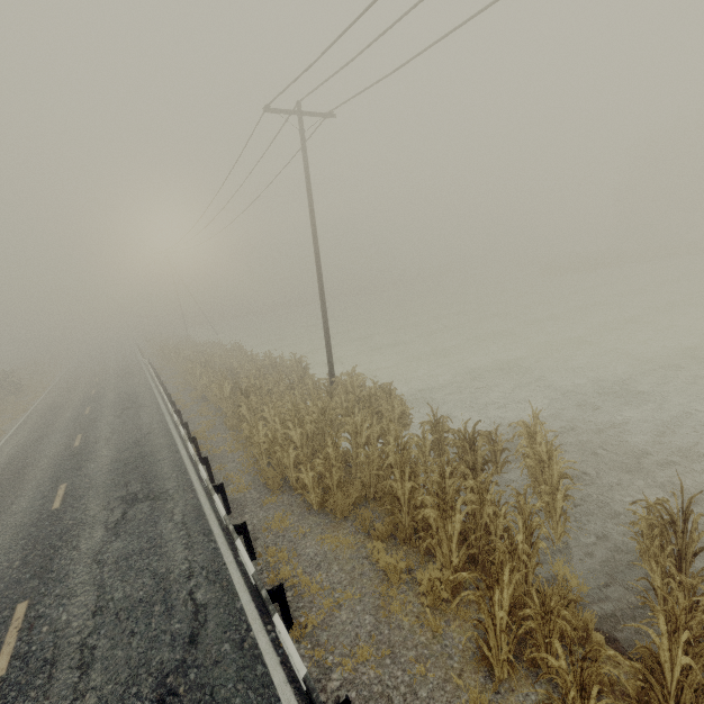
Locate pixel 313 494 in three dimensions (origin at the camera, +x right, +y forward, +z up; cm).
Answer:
(-94, 874, -345)

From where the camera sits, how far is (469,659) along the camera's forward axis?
5.05 meters

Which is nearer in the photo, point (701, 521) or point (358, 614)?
point (358, 614)

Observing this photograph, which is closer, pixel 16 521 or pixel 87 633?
pixel 87 633

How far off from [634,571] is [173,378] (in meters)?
27.8

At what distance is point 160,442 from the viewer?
14.5 metres

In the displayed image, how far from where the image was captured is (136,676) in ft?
17.8

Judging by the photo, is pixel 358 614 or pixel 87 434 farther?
pixel 87 434

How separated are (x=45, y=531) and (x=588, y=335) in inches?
1001

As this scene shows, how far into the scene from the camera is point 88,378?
3227cm

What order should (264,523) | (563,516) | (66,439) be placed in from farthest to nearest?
(66,439)
(264,523)
(563,516)

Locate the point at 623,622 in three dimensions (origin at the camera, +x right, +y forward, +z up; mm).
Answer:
(4100, 5400, -4083)

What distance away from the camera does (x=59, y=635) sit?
6.35 meters

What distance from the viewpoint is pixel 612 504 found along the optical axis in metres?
7.72

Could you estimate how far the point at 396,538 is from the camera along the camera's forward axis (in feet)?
24.7

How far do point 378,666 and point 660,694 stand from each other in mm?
3357

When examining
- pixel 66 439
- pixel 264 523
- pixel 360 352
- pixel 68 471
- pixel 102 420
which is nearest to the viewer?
pixel 264 523

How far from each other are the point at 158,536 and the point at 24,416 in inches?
857

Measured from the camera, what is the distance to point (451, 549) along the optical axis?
20.3 feet

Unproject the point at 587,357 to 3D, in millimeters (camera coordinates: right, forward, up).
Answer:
(11353, 17218, -252)
